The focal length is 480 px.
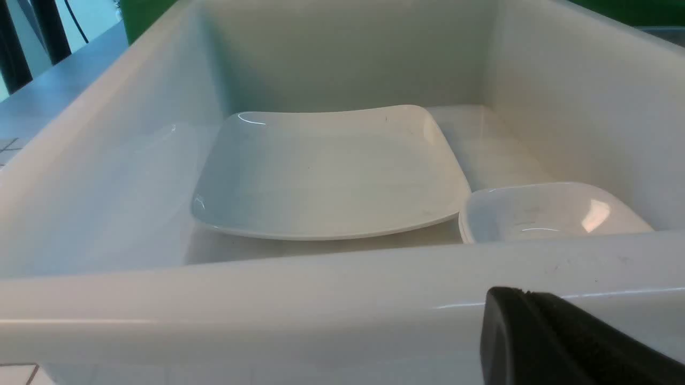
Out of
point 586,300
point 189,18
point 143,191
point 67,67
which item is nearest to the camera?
point 586,300

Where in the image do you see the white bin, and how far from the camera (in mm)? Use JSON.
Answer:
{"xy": [267, 299], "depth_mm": 137}

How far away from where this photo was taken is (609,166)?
37.0 cm

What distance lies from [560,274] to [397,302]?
4.9 centimetres

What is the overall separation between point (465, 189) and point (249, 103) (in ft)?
1.029

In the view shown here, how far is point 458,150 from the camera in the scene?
52.0cm

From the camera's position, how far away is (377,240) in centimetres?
38.3

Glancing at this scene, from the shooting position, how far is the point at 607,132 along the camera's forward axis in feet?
1.207

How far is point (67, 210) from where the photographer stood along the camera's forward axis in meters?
0.235

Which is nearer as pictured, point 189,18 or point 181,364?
point 181,364

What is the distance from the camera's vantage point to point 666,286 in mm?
135

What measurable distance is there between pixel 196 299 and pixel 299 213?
274 millimetres

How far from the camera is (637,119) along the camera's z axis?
0.336 m

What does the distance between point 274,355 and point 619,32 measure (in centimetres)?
34.8

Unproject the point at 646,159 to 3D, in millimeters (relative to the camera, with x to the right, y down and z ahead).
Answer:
(206, -27, 332)

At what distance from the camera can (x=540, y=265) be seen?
0.471 feet

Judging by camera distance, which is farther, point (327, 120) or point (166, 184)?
point (327, 120)

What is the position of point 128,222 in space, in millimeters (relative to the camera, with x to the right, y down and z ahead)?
(-131, 15, 294)
